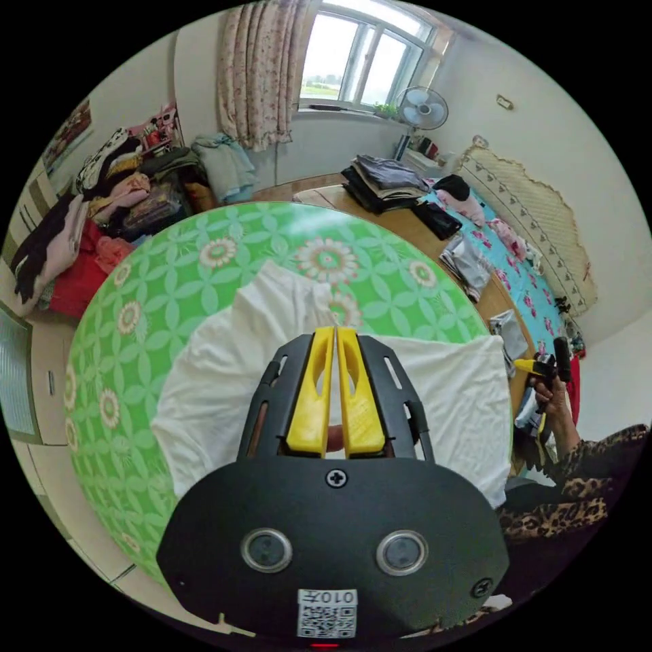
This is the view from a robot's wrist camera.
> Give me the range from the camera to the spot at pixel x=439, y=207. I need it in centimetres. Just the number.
82.2
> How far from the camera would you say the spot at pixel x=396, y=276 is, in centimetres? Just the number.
30.3
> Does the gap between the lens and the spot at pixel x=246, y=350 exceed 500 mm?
nope
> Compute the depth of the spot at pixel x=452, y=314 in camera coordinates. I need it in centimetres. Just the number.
29.8
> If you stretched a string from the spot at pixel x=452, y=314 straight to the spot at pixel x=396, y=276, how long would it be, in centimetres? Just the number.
12.2
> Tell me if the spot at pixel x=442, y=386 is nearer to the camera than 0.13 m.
nope
